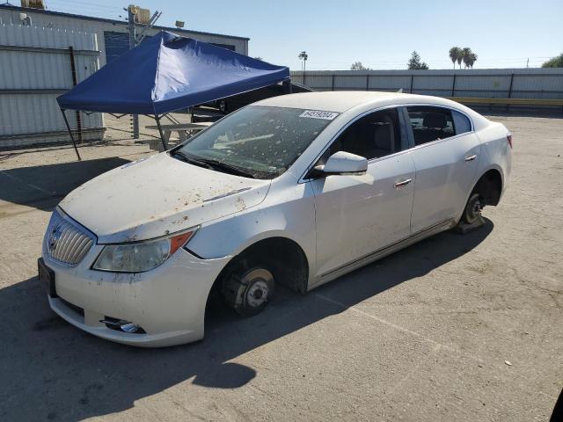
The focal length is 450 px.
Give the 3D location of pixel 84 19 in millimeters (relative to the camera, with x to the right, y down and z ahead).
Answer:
(-11131, -10832, 25625)

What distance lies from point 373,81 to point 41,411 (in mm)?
36082

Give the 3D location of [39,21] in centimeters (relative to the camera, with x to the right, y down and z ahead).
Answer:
(-1262, -987, 2356)

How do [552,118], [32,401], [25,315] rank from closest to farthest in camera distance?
[32,401]
[25,315]
[552,118]

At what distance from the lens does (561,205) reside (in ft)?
22.3

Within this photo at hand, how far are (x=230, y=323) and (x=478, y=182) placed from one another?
3.36m

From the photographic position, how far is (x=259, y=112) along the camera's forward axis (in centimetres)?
440

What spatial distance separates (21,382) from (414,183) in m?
3.42

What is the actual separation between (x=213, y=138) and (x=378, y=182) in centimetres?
160

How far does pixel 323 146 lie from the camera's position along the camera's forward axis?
361 centimetres

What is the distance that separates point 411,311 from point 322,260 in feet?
2.75

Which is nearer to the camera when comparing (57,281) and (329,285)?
(57,281)

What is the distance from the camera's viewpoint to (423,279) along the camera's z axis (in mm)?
4277

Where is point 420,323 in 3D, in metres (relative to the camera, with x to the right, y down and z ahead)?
(1.08, 0.87, 3.52)

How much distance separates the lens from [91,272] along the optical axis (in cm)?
285

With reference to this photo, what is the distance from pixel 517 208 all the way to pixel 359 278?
144 inches

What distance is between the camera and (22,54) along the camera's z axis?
440 inches

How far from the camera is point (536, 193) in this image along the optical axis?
7.48 metres

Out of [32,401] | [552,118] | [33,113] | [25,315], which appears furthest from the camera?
[552,118]

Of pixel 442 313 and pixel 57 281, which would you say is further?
pixel 442 313

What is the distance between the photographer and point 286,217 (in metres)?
3.28

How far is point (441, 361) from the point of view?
9.97 ft

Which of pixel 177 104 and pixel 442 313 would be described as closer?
pixel 442 313
